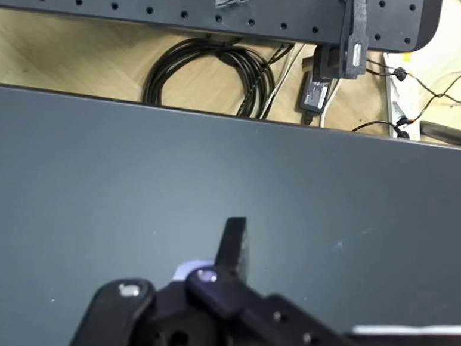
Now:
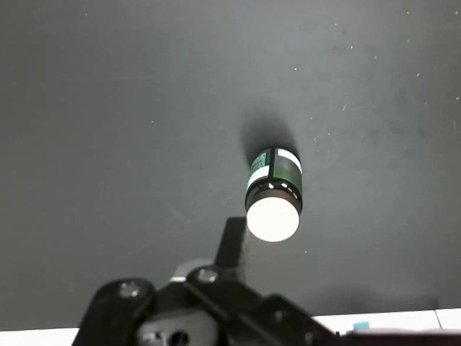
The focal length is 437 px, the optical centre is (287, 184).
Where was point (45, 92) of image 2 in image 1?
out of view
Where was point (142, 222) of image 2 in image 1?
out of view
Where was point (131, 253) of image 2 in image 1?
out of view
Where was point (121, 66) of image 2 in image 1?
out of view
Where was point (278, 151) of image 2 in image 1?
out of view
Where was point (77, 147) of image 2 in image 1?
out of view
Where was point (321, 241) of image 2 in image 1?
out of view
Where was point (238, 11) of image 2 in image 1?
out of view
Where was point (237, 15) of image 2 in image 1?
out of view
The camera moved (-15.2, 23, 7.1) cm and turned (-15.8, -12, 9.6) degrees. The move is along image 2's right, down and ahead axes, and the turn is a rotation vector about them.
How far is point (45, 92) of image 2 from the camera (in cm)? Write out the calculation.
Match in image 1: out of view, so can't triangulate
Estimated depth ≈ 50.4 cm
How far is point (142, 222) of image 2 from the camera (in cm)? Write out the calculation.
Match in image 1: out of view, so can't triangulate
Estimated depth ≈ 59.8 cm
